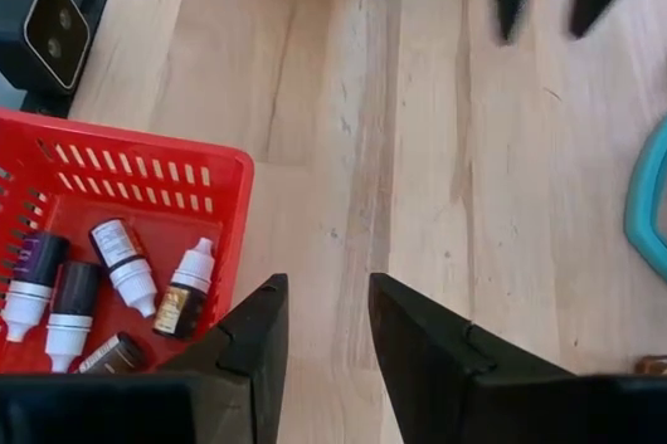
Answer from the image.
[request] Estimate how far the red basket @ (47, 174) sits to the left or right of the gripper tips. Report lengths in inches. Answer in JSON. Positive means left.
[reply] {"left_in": 4.9}
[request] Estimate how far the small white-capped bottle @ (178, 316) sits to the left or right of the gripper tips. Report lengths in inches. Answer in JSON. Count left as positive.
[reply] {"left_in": 2.3}
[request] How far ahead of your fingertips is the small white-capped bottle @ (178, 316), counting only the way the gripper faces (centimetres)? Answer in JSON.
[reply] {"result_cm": 5.5}
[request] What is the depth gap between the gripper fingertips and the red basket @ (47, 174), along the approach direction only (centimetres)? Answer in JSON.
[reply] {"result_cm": 8.9}
